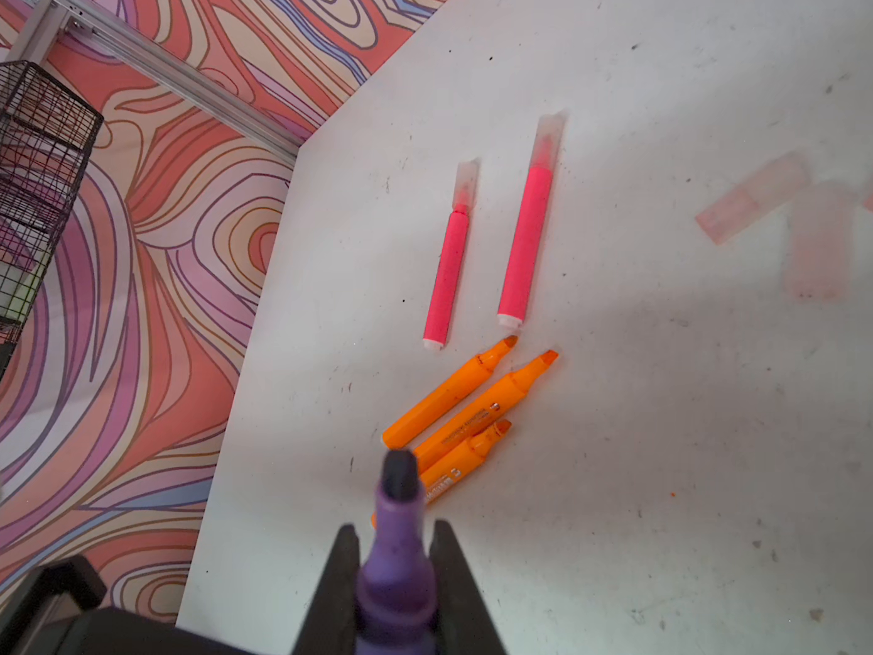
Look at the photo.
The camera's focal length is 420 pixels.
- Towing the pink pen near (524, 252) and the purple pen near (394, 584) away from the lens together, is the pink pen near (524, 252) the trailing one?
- No
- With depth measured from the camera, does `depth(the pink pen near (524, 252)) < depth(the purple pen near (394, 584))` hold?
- No
